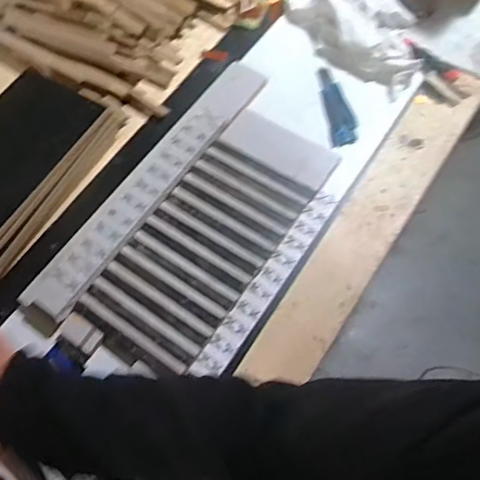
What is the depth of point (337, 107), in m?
0.81
